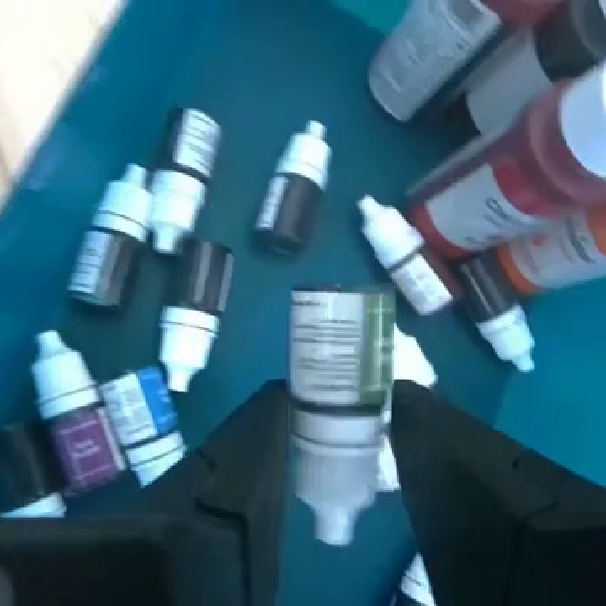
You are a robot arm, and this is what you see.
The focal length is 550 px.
Operator: Guess how far the bottle located at (x=298, y=182) is from the lens.
Robot: approximately 18.7 centimeters
Operator: Guess how far the teal tray is from the lens.
Robot: approximately 21.0 centimeters
Operator: What's the real length of the bottle located at (x=298, y=182), longest dimension?
Robot: approximately 4.9 centimeters
